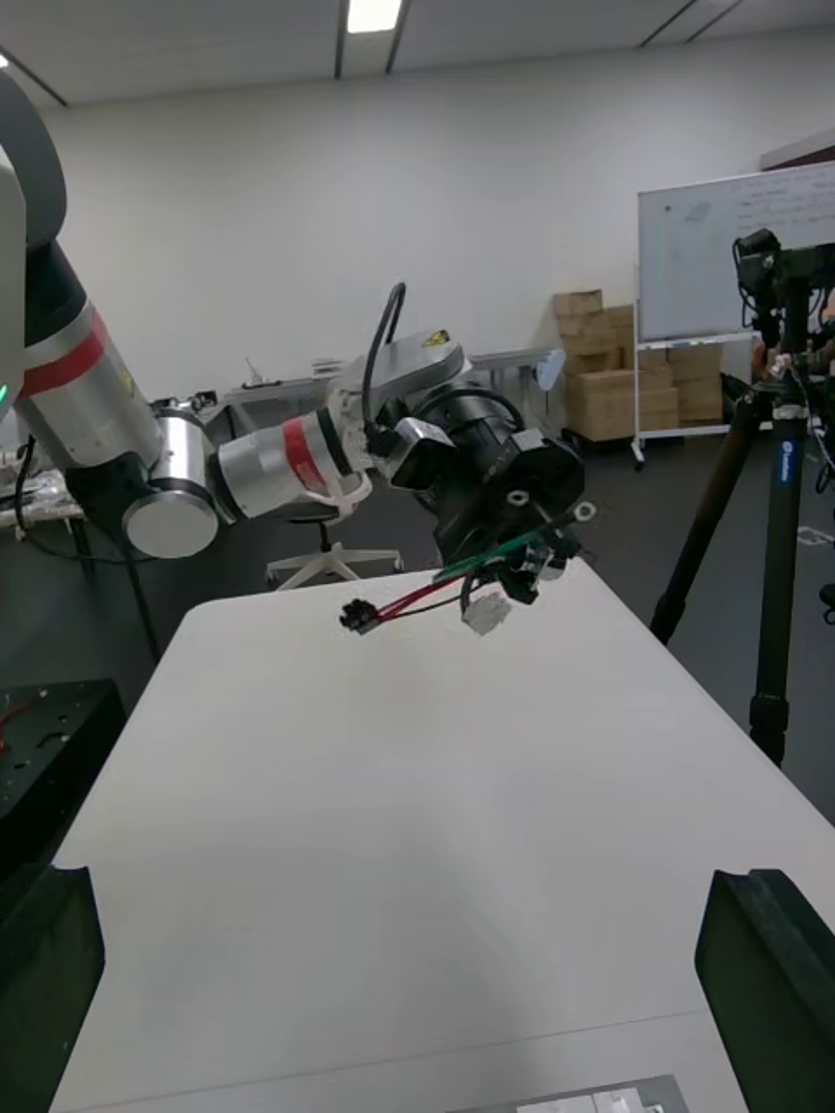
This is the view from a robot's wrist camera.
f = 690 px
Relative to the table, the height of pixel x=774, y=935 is 39.8 centimetres.
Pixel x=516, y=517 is 33.1 centimetres above the table.
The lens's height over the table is 47.6 centimetres.
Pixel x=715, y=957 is 38.4 centimetres above the table.
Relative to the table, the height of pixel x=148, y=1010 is 0.0 centimetres.
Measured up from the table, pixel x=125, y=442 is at 39.6 centimetres.
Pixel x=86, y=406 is 43.5 centimetres above the table.
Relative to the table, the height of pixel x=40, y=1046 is 39.9 centimetres.
